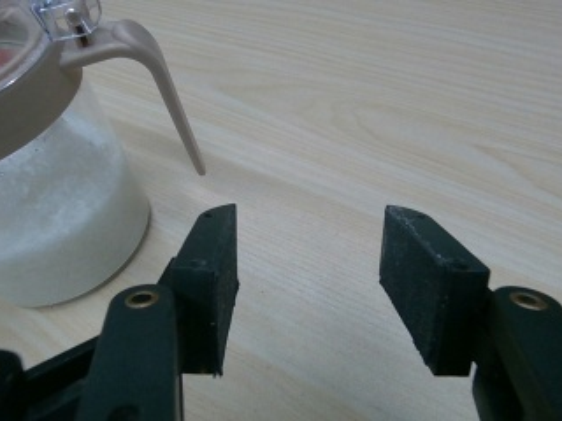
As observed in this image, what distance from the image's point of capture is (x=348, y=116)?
0.733 feet

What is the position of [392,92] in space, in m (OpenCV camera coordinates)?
(0.069, -0.073, 0.236)

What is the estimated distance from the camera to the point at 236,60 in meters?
0.266

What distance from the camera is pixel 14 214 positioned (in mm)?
117

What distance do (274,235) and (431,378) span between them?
0.275 feet

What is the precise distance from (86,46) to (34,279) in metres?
0.087

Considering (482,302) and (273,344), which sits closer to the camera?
(482,302)

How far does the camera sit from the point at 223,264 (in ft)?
0.256

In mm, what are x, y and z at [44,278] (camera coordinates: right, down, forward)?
(-89, 25, 142)

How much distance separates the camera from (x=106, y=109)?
0.781ft

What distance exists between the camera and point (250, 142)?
8.42 inches

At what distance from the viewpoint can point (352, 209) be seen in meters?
0.182

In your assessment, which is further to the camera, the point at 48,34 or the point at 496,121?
the point at 496,121

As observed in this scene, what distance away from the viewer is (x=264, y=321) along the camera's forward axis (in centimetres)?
15.1

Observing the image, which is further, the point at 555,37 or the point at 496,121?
the point at 555,37

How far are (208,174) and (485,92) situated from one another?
0.174 meters

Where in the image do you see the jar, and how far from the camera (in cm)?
[11, 176], 10.9 cm

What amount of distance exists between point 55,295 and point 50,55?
0.094 meters
